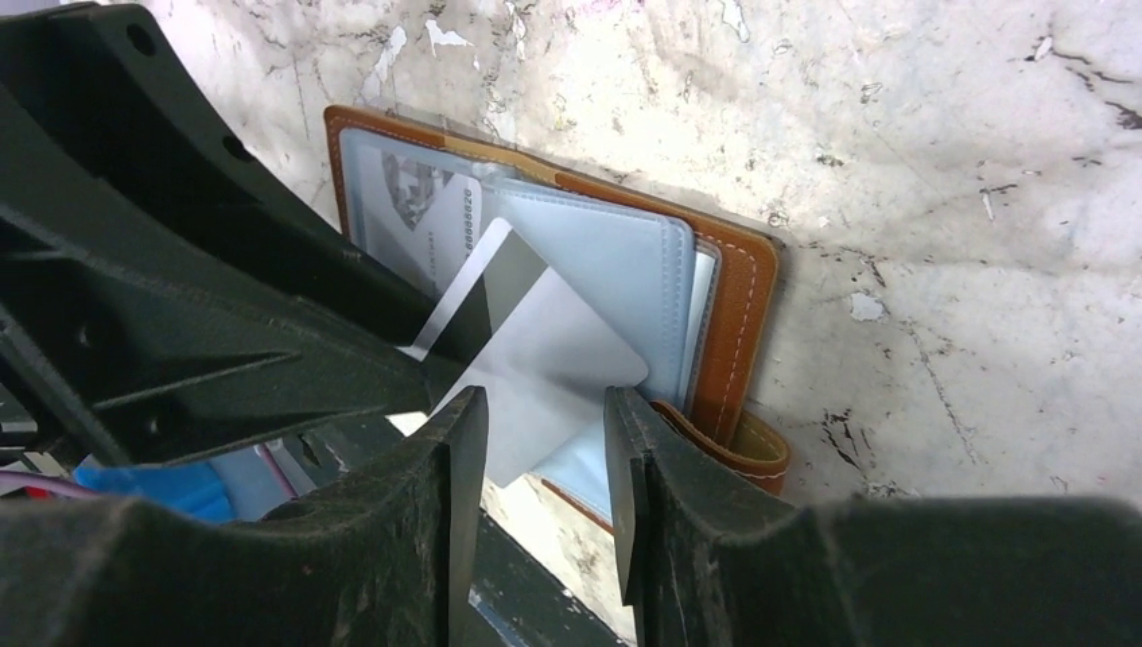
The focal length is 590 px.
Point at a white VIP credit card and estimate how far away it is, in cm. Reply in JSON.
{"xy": [513, 337], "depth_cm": 16.3}
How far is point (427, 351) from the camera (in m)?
0.183
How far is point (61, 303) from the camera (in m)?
0.131
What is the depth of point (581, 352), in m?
0.152
